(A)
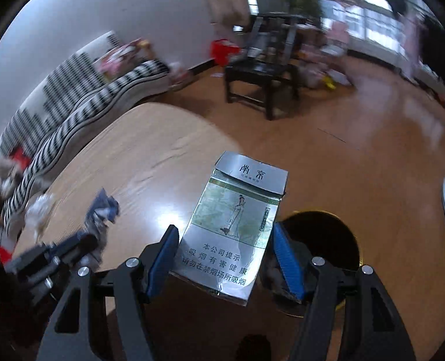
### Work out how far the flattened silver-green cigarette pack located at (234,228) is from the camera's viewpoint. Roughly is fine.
In this image, the depth of the flattened silver-green cigarette pack located at (234,228) is roughly 0.12m.

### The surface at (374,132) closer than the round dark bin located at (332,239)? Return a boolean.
False

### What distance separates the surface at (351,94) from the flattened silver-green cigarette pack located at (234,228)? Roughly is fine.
From the surface at (351,94) to the flattened silver-green cigarette pack located at (234,228) it is 1.55m.

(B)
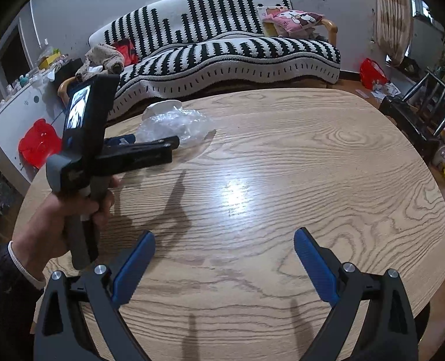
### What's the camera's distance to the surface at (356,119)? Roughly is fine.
The surface at (356,119) appears at a camera distance of 0.28m.

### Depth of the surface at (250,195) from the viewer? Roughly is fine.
The estimated depth of the surface at (250,195) from the camera is 0.22m.

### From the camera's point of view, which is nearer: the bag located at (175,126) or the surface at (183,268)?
Of the bag located at (175,126) and the surface at (183,268), the shallower in depth is the surface at (183,268).

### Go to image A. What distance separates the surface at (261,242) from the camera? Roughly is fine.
The surface at (261,242) has a depth from the camera of 0.11m.

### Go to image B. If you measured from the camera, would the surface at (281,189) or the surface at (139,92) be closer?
Between the surface at (281,189) and the surface at (139,92), the lens is nearest to the surface at (281,189).

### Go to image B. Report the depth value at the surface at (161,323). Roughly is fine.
The range from the camera to the surface at (161,323) is 0.14m.

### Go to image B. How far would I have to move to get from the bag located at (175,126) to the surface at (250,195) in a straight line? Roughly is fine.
Measured point to point, the bag located at (175,126) and the surface at (250,195) are 0.16m apart.

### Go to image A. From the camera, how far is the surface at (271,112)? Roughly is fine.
The surface at (271,112) appears at a camera distance of 0.95m.

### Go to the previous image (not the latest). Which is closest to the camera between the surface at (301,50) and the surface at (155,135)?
Of the two, the surface at (301,50) and the surface at (155,135), the one nearest the camera is the surface at (155,135).

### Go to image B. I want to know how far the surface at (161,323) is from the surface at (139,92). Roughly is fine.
A straight line from the surface at (161,323) to the surface at (139,92) would be 0.88m long.

